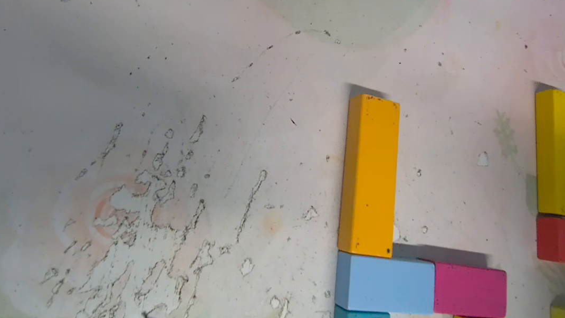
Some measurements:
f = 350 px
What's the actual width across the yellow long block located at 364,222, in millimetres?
32 millimetres

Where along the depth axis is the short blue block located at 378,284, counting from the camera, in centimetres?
20.5 centimetres

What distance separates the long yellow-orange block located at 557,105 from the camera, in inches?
10.8 inches

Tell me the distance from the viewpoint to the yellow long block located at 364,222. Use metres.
0.207 metres

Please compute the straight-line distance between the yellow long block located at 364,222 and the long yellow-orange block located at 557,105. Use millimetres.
192 millimetres

